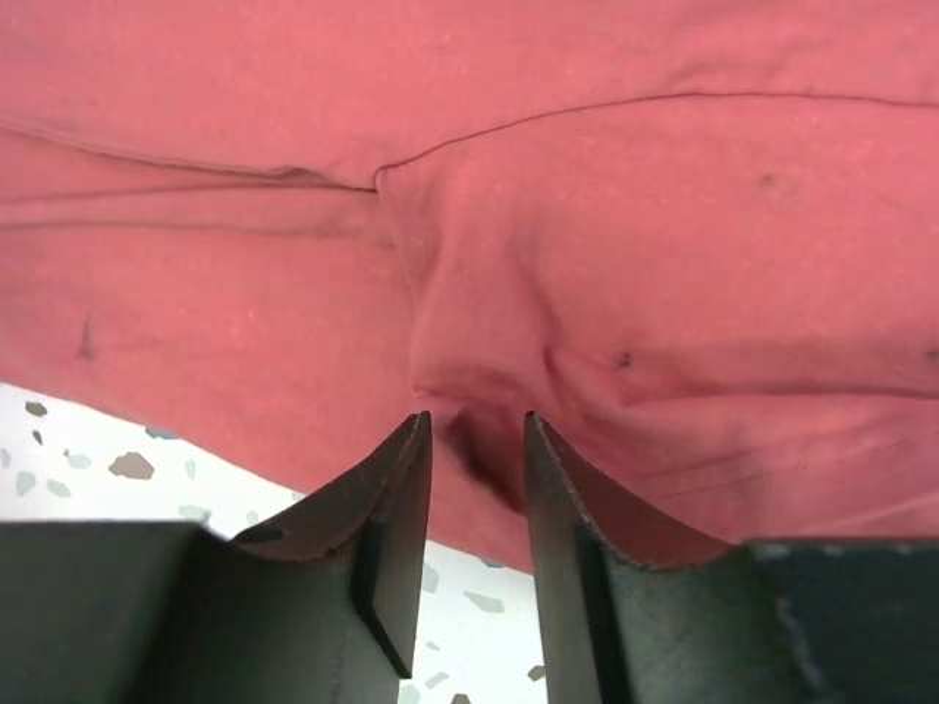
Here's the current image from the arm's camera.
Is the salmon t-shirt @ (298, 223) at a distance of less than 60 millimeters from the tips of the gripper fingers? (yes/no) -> No.
